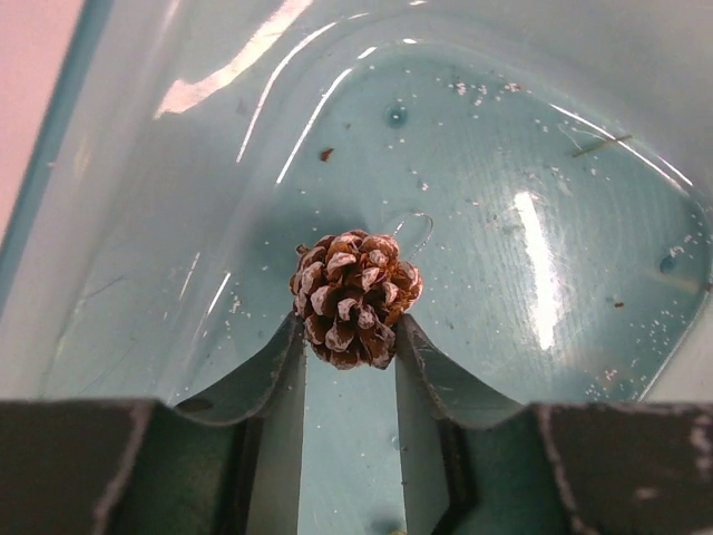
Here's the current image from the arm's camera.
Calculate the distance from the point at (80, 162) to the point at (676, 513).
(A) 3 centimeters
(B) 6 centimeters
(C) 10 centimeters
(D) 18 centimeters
(D)
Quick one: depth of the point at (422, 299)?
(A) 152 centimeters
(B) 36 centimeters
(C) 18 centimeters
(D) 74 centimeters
(C)
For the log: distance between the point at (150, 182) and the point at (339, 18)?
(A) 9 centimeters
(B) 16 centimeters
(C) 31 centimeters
(A)
